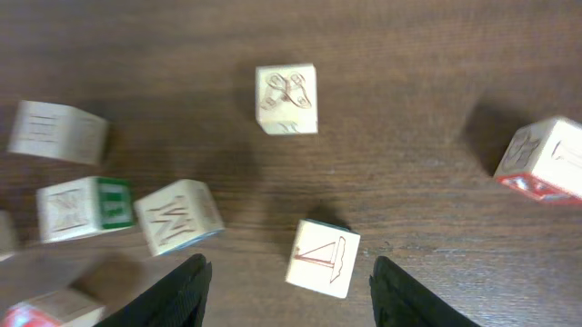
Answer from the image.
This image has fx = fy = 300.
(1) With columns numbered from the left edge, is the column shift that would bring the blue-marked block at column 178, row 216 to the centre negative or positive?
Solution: positive
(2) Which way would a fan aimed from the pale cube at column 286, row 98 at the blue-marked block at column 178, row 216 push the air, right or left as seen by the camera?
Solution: left
